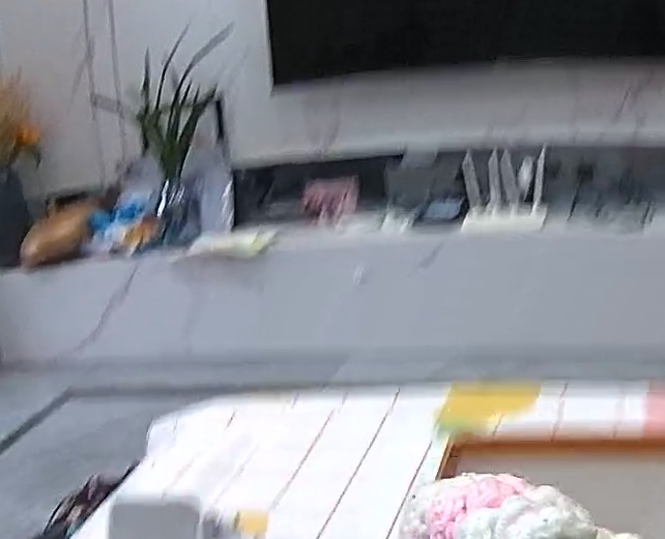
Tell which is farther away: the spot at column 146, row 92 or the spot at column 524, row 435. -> The spot at column 146, row 92.
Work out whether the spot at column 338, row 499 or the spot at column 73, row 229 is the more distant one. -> The spot at column 73, row 229.
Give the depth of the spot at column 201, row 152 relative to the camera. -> ~220 centimetres.
